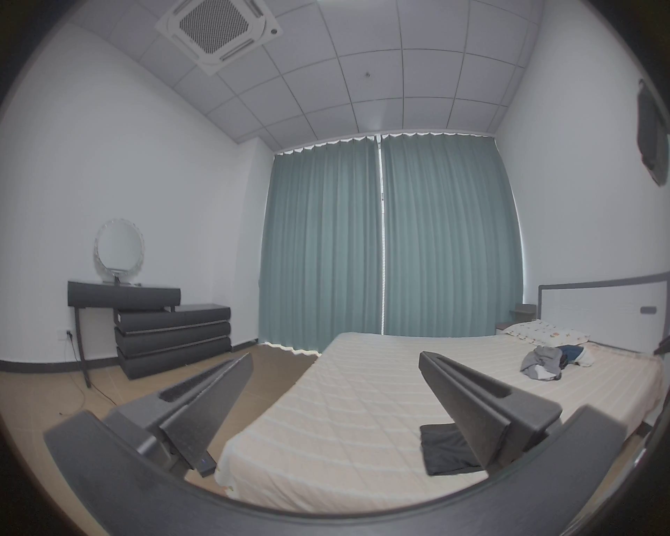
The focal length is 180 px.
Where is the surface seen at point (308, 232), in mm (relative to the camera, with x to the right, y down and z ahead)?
(-333, -459, 2296)

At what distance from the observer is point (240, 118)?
1785 mm

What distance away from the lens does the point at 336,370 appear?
2.789 ft

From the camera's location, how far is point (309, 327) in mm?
2146

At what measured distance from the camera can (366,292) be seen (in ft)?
6.556

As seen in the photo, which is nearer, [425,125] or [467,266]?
[467,266]

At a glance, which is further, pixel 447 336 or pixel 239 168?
pixel 239 168

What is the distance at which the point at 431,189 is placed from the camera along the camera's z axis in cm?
190.5

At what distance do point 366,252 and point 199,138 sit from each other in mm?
2558

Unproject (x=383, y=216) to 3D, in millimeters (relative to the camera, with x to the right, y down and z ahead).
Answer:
(569, -595, 2033)

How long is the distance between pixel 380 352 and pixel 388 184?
187.4 centimetres

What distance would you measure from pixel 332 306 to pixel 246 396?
4.206 ft

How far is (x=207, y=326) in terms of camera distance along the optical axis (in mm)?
1645

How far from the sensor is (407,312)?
6.099 feet

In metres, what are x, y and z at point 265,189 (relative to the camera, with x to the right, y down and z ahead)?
(-1.043, -1.186, 2.508)

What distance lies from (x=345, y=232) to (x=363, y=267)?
46.7cm

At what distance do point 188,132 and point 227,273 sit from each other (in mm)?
1835

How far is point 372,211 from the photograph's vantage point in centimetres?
207.1

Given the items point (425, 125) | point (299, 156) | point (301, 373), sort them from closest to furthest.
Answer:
point (301, 373) < point (425, 125) < point (299, 156)

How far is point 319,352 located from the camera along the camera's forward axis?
2072mm

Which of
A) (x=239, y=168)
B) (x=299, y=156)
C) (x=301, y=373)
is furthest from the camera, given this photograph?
(x=299, y=156)

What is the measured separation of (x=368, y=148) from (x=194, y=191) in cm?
229.6
